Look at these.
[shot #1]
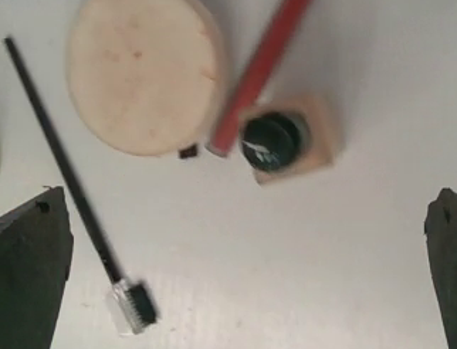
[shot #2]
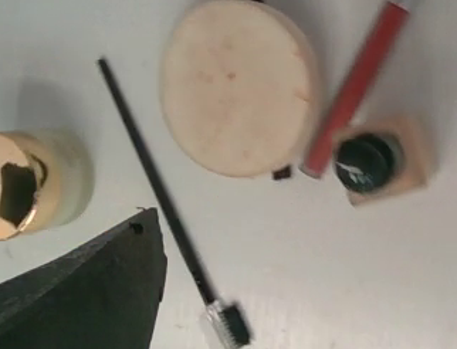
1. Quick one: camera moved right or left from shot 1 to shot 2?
Left
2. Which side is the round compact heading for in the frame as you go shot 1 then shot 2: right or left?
Right
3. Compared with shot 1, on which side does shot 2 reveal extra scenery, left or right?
Left
